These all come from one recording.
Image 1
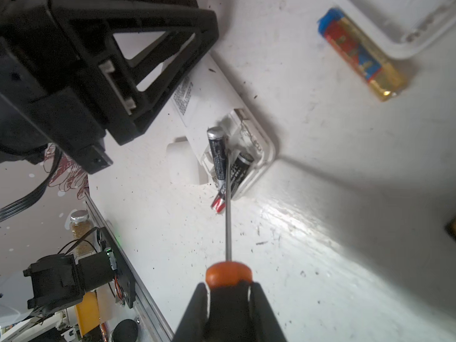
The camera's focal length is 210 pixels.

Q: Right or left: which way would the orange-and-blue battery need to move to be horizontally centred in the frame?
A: left
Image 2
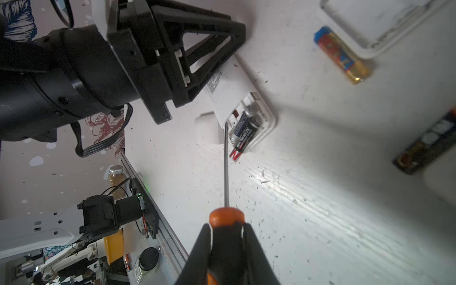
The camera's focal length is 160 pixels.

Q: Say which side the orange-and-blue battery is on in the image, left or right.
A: right
